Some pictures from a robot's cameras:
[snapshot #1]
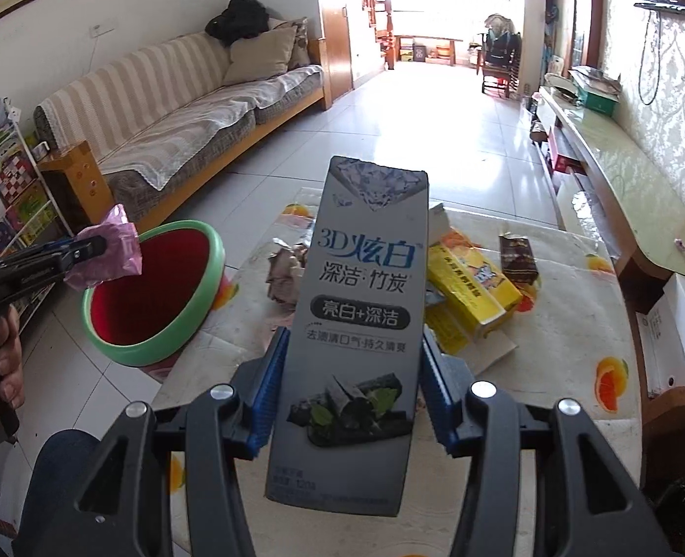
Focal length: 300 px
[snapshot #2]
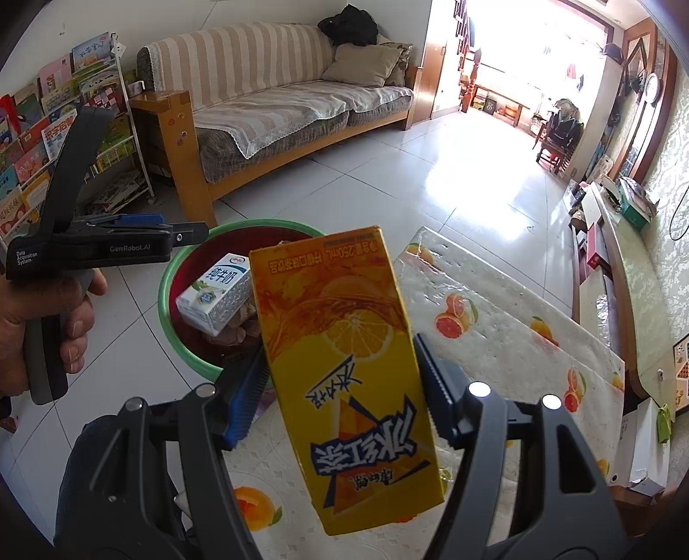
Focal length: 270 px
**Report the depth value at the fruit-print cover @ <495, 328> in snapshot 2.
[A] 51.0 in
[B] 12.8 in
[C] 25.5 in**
[B]

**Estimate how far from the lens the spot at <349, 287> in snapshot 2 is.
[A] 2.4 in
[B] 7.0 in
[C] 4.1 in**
[C]

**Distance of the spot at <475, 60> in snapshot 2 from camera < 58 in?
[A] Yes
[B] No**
[B]

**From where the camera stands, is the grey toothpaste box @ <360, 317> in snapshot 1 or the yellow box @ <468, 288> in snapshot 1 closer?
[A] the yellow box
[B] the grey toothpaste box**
[B]

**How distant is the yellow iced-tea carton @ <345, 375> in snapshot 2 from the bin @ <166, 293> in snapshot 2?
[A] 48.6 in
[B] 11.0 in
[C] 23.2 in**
[B]

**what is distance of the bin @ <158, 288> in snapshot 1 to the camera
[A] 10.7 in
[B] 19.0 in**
[B]

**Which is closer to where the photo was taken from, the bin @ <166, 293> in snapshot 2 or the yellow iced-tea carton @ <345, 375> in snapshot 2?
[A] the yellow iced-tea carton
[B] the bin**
[A]

